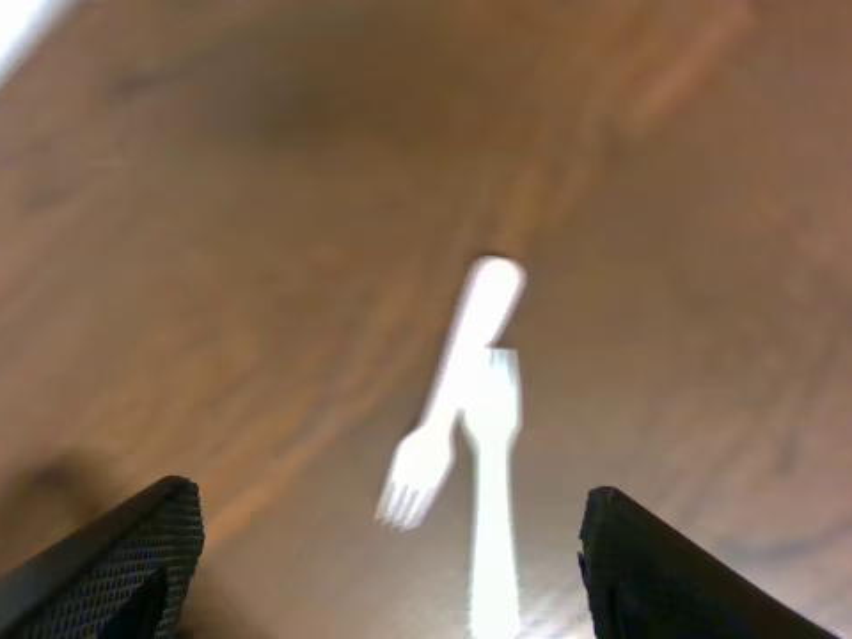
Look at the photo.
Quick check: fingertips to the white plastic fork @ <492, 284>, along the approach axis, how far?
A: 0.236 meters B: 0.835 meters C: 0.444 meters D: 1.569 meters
A
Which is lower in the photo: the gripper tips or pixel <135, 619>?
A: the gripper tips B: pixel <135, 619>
B
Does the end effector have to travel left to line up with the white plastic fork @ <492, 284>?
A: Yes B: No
B
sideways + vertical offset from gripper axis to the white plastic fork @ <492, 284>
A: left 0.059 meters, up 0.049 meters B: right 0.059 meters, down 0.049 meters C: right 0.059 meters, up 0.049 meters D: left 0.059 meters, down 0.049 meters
B
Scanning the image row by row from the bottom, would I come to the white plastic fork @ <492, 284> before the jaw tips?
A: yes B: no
B
